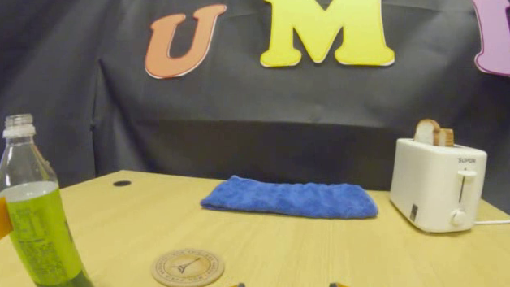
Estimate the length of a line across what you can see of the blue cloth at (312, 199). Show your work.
Actual size ≈ 34.1 cm
Edges: (212, 192), (375, 204)
Size in pixels = √((375 - 212)² + (204 - 192)²) = 163 px
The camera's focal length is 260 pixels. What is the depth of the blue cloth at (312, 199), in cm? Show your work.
Distance = focal length · actual size / size in pixels = 260 · 34.1 / 163 = 54.4 cm
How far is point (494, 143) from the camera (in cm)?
49.6
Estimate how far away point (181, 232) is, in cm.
37.1
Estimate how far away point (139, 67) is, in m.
0.717
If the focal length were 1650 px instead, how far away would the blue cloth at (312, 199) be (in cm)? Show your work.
Distance = focal length · actual size / size in pixels = 1650 · 34.1 / 163 = 345.2 cm
